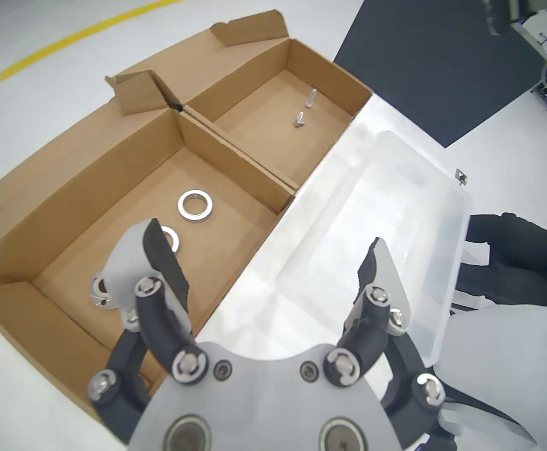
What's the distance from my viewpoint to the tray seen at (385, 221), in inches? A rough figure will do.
15 inches

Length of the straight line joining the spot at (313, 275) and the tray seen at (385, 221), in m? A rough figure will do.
0.19 meters

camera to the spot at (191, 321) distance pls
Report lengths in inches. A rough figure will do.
10 inches

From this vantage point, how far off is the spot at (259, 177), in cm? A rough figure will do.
30 centimeters

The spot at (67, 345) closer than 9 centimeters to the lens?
no

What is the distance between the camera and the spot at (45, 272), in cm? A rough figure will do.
24 centimeters

